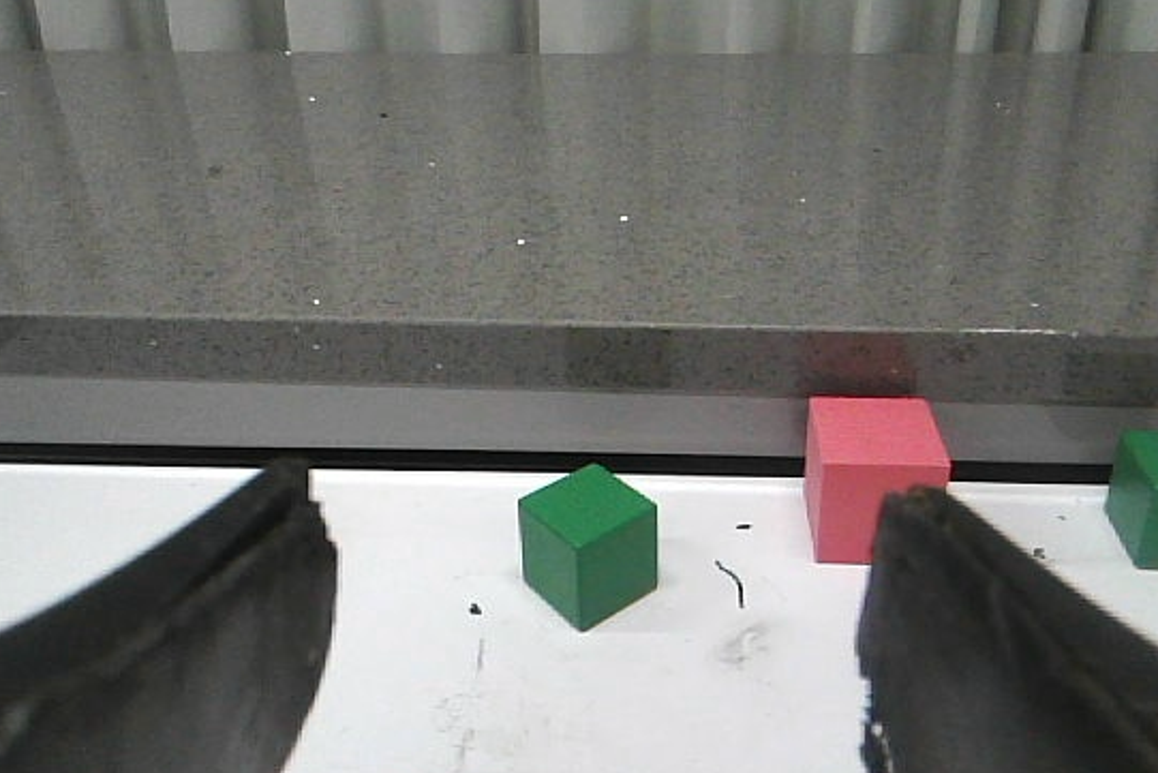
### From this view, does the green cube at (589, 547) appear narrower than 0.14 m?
Yes

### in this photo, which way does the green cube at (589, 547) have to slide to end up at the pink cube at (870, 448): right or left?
Right

